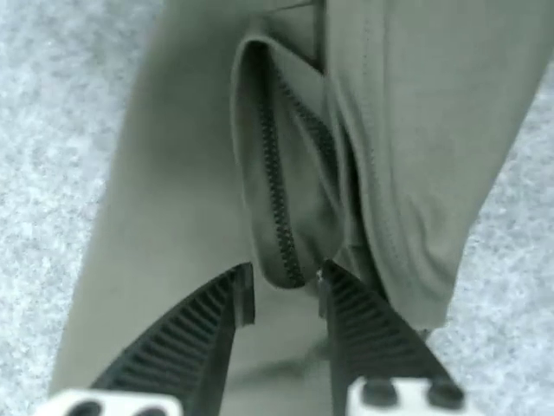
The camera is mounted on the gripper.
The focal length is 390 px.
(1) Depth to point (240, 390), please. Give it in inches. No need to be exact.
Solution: About 6 in from the camera.
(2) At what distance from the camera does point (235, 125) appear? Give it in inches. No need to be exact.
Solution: 5 in, roughly.
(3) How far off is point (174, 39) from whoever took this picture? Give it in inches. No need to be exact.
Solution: The camera is 6 in from point (174, 39).
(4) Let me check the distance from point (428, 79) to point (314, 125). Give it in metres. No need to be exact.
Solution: roughly 0.04 m
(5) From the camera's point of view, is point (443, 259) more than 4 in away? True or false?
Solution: True
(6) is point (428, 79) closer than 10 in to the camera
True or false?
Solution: True
